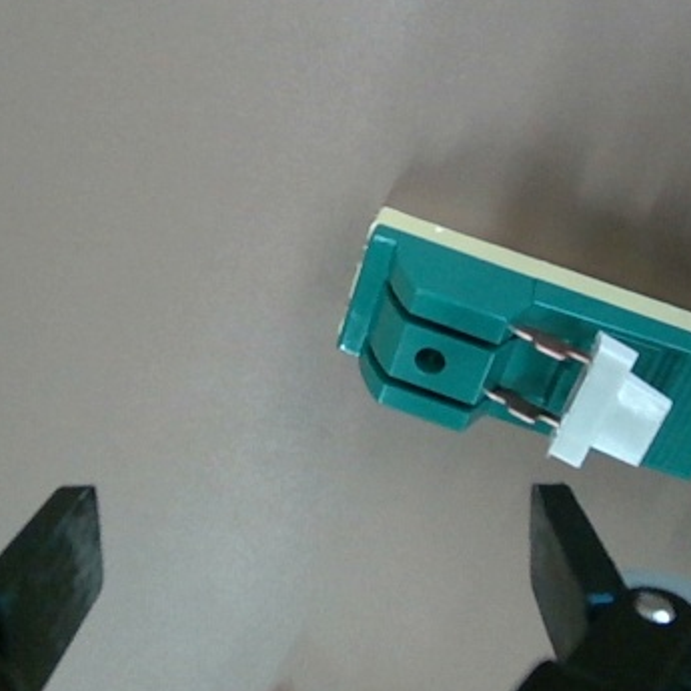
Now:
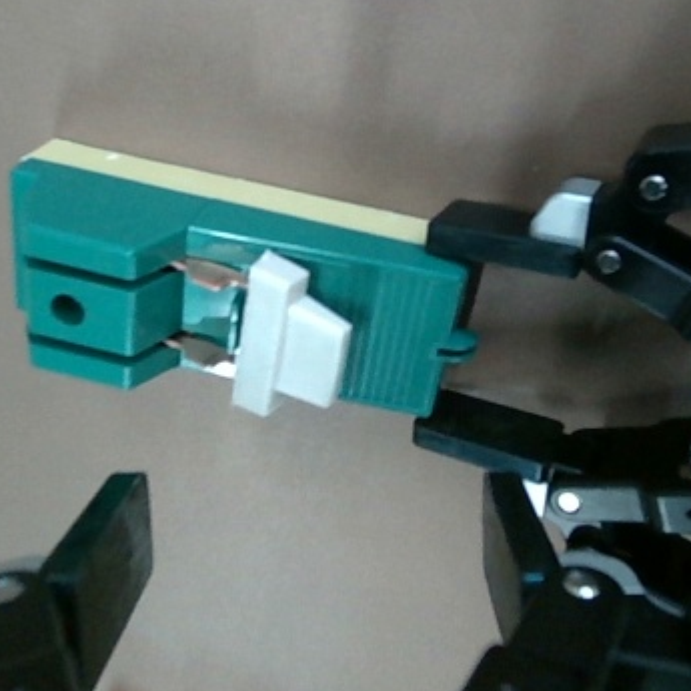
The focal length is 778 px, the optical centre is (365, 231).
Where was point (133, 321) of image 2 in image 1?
[485, 377]
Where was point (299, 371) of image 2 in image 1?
[617, 434]
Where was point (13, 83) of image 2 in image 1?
[361, 155]
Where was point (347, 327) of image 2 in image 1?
[668, 403]
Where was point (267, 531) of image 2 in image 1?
[473, 562]
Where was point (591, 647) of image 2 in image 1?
on the gripper
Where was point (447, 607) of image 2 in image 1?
hidden
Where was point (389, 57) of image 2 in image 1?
out of view
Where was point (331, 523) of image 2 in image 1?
hidden
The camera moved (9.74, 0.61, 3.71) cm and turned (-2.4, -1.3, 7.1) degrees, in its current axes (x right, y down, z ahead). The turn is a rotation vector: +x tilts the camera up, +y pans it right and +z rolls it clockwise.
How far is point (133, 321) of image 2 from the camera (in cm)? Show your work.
In image 1: (485, 377)
Lens distortion: small
Corrected for the turn = (485, 377) rotated by (2.4, 1.3, -7.1) degrees = (517, 327)
Disparity in x = 517 - 133 = 384 px
Pixels from centre = 517 - 365 = 152 px
Depth = (focal length * move right - pixels from centre * move ahead) / disparity = (778 * 9.74 - 152 * 3.71) / 384 = (7577.72 - 563.92) / 384 = 7013.8 / 384 = 18.3 cm
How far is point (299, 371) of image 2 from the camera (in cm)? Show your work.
In image 1: (617, 434)
Lens distortion: small
Corrected for the turn = (617, 434) rotated by (2.4, 1.3, -7.1) degrees = (655, 367)
Disparity in x = 655 - 299 = 356 px
Pixels from centre = 655 - 365 = 290 px
Depth = (focal length * move right - pixels from centre * move ahead) / disparity = (778 * 9.74 - 290 * 3.71) / 356 = (7577.72 - 1075.9) / 356 = 6501.82 / 356 = 18.3 cm
